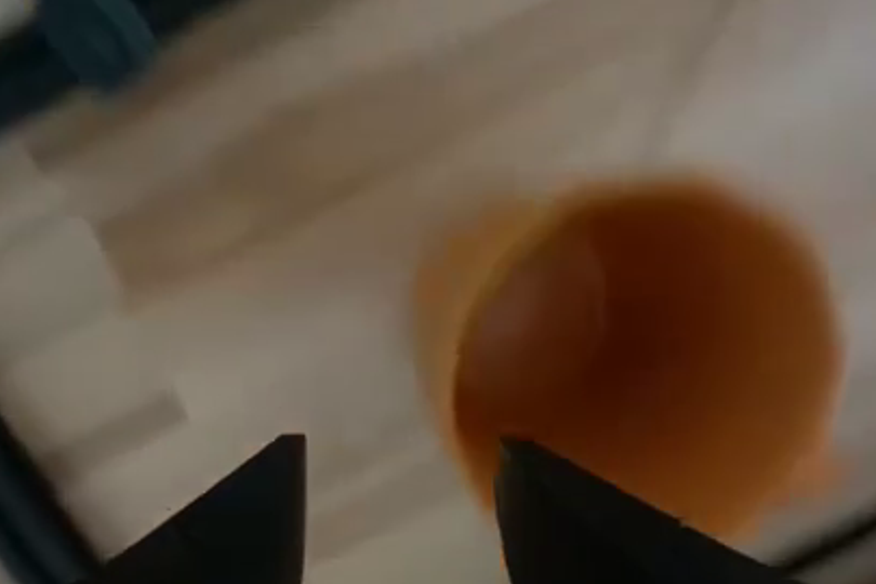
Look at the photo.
How far in front of the tool tip does the orange mug sit along the gripper's pointing direction, ignoring sideways offset, in inches? Just the number.
4.7
Is the orange mug leftward or rightward of the gripper?
right
